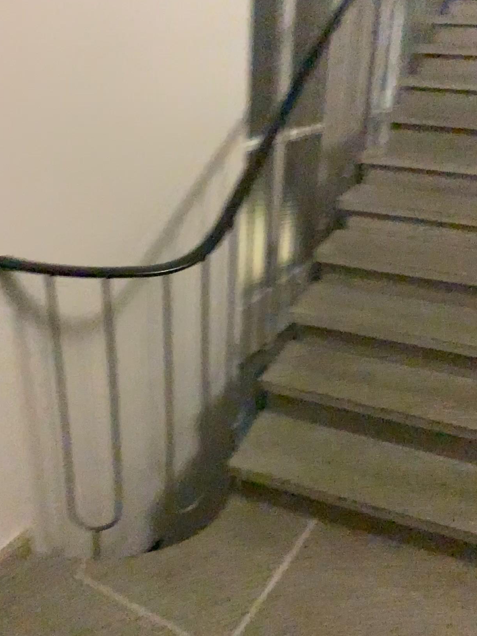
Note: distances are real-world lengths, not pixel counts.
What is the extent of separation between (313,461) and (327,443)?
109 millimetres

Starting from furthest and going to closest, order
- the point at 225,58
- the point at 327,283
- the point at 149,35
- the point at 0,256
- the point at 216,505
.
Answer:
the point at 216,505 → the point at 327,283 → the point at 225,58 → the point at 149,35 → the point at 0,256

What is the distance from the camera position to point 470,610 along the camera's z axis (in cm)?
172

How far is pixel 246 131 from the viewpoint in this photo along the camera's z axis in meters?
2.55

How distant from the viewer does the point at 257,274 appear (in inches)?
106

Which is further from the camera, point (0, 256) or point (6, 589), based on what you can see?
point (6, 589)

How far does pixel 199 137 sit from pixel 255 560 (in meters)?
1.43

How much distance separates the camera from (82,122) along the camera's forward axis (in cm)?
169

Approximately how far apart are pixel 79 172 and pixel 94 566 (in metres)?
1.15

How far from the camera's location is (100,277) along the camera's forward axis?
1665mm

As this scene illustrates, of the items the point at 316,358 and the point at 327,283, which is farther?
the point at 327,283

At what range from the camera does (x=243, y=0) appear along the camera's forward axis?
7.53 ft

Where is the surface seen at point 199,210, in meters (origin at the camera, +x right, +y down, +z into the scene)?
(-0.15, -0.40, 2.33)

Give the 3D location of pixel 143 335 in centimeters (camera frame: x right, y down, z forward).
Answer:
(-34, 6, 221)

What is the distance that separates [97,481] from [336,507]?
0.82m

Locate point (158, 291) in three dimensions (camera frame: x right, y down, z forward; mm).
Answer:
(-287, -93, 2233)

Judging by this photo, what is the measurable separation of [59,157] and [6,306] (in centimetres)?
41

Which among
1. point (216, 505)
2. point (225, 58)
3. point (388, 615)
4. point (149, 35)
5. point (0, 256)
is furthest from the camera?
point (216, 505)

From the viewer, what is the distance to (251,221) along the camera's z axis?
266cm

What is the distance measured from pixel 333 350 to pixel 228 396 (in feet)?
2.07

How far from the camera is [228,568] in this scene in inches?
72.0

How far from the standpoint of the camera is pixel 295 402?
2385 mm

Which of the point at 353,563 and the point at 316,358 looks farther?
the point at 316,358
